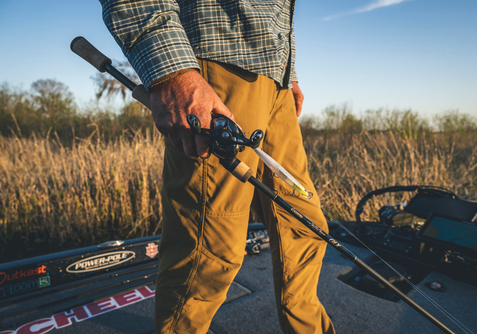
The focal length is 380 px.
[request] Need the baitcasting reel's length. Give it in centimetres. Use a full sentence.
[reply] Physically, the baitcasting reel is about 10.9 cm in length.
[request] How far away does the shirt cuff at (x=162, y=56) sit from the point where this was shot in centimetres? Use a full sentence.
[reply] Looking through the camera, the shirt cuff at (x=162, y=56) is about 55.4 cm away.
